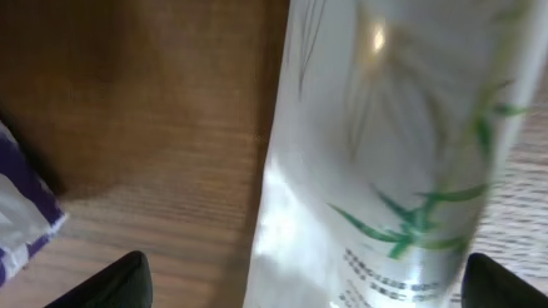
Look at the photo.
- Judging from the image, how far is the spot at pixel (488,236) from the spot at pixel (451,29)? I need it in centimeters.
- 7.0cm.
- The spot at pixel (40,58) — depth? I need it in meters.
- 0.132m.
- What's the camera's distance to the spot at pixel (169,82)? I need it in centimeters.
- 12.7cm.
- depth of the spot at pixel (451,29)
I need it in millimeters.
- 95mm.
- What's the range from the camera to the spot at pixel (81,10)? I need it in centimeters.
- 12.2cm.
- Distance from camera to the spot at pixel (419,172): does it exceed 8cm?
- Yes.
